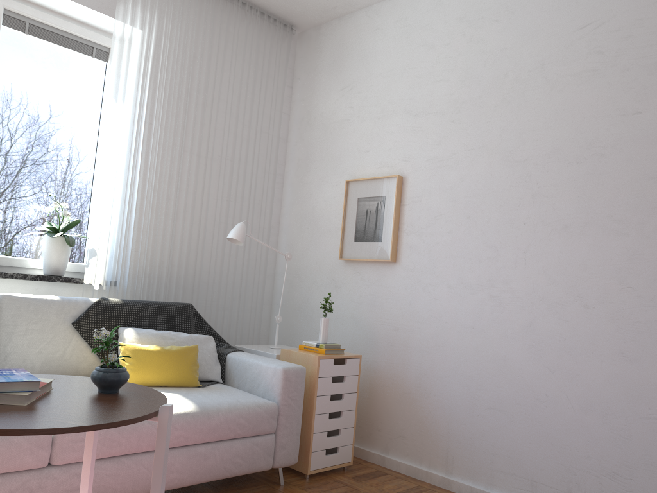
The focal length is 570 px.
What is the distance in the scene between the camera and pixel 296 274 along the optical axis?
4034 millimetres

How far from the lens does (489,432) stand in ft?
9.48

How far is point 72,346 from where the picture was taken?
2760 mm

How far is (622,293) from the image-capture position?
2.52m

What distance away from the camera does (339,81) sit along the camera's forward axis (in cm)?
394

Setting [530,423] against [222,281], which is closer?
[530,423]

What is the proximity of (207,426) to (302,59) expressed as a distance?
2851mm

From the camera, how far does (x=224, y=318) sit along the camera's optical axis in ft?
12.5

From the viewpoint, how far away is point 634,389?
2.45 m

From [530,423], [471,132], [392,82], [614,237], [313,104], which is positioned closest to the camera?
[614,237]

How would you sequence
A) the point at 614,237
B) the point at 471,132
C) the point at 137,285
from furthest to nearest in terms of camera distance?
the point at 137,285 → the point at 471,132 → the point at 614,237

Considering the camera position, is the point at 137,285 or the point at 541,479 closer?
the point at 541,479

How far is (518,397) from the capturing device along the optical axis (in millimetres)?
2804

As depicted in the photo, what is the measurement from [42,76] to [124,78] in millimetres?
462

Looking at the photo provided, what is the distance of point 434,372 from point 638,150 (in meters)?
1.50

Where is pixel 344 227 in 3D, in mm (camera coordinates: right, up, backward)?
(106, 187, -3691)

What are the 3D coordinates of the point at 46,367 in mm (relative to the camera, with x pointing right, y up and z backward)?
(-1324, -521, -2672)

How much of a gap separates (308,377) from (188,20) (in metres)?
2.30

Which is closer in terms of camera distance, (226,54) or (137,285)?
(137,285)

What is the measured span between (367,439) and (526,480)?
100 cm

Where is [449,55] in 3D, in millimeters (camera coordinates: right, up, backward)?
(704, 1169, -3312)

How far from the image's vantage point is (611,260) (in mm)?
2571

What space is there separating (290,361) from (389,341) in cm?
64
